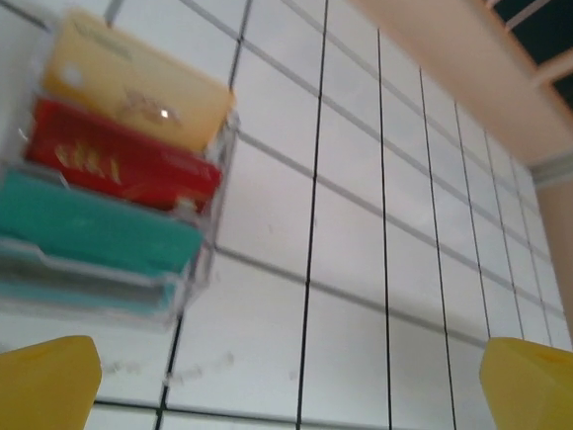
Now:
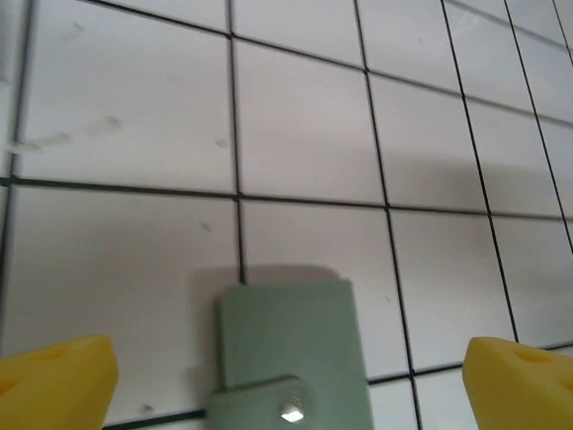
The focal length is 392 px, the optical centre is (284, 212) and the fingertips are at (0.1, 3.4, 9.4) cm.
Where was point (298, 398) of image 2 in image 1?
out of view
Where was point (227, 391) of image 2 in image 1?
out of view
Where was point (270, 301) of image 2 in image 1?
out of view
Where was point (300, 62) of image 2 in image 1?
[347, 304]
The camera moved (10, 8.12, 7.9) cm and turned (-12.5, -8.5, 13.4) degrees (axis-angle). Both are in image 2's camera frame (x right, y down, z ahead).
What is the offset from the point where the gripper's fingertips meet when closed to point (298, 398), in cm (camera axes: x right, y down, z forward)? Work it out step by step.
In image 1: out of view, so can't triangulate
Estimated depth: about 16.5 cm
Right of the camera = (x - centre x) * depth / focal length = (298 - 284) * 16.5 / 392 = 0.6 cm
Down from the camera = (y - centre y) * depth / focal length = (398 - 212) * 16.5 / 392 = 7.8 cm
From the fingertips = (right, down, depth) - fingertips = (0.6, 7.8, 16.5) - (0.1, 3.4, 9.4) = (0.5, 4.4, 7.1) cm
Would the fingertips close on that exact spot? no
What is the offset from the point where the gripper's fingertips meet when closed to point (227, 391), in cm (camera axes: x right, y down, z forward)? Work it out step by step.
In image 1: out of view, so can't triangulate
Estimated depth: about 15.7 cm
Right of the camera = (x - centre x) * depth / focal length = (227 - 284) * 15.7 / 392 = -2.3 cm
Down from the camera = (y - centre y) * depth / focal length = (391 - 212) * 15.7 / 392 = 7.2 cm
From the fingertips = (right, down, depth) - fingertips = (-2.3, 7.2, 15.7) - (0.1, 3.4, 9.4) = (-2.4, 3.8, 6.3) cm
Would the fingertips close on that exact spot? no
